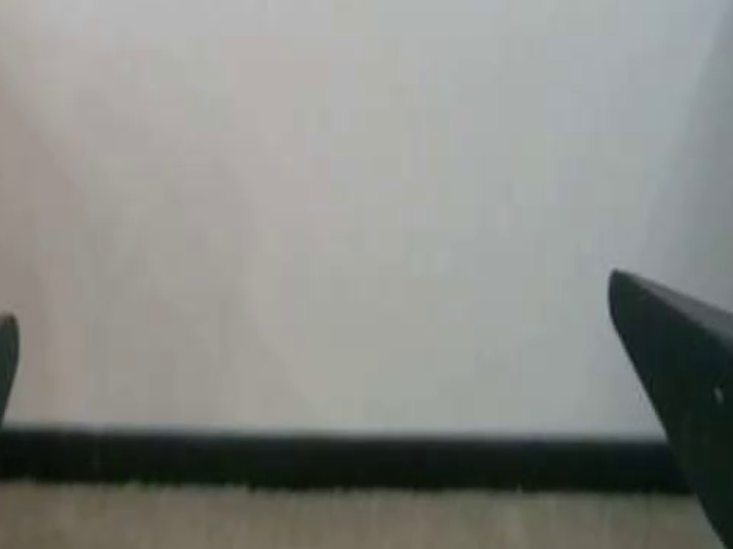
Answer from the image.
The surface at (584, 20) — depth?
1) 49 centimetres 2) 72 centimetres 3) 106 centimetres
=> 2)
Find the depth of the surface at (8, 136).
1) 136 centimetres 2) 68 centimetres
=> 2)
the depth at the surface at (625, 71)?
1) 74 centimetres 2) 130 centimetres
=> 1)
